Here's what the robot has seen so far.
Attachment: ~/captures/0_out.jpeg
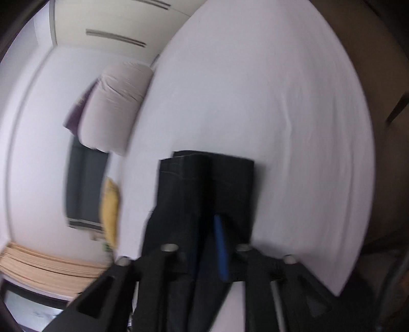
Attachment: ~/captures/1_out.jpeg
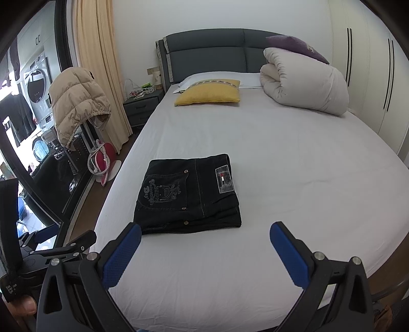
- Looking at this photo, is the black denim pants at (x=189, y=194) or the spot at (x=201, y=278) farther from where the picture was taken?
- The black denim pants at (x=189, y=194) are deeper.
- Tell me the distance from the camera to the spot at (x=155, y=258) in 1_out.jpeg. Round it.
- 29 centimeters from the camera.
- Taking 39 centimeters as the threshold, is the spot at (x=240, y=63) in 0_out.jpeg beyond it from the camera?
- no
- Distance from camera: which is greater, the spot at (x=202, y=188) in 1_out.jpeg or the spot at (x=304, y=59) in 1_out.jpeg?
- the spot at (x=304, y=59) in 1_out.jpeg
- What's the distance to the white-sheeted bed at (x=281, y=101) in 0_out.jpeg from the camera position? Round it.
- The white-sheeted bed at (x=281, y=101) in 0_out.jpeg sits about 12 centimeters away.
